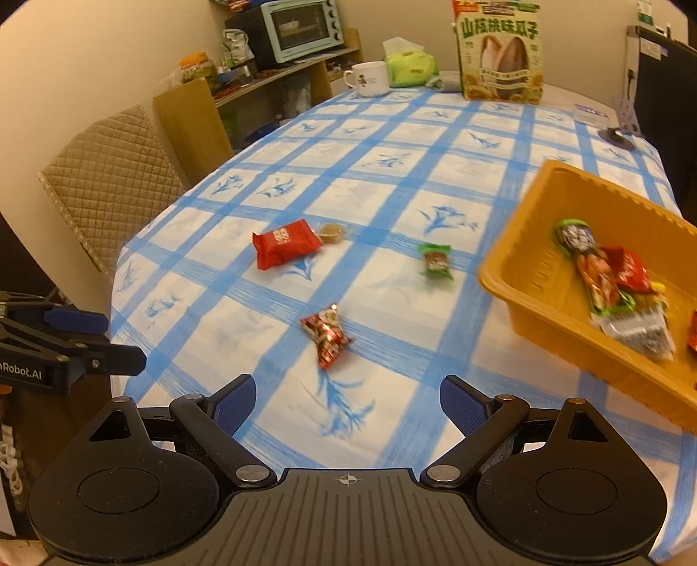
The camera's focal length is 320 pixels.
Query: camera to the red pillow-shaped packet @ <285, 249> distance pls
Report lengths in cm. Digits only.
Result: 32.0
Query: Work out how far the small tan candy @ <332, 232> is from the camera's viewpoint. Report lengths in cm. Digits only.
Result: 33.7
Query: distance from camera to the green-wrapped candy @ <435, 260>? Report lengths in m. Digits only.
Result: 0.280
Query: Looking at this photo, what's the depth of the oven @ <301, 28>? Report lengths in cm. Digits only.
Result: 104.1
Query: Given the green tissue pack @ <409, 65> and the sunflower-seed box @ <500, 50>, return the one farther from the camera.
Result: green tissue pack
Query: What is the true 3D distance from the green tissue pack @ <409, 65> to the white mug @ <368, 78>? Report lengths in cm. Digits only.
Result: 14.2
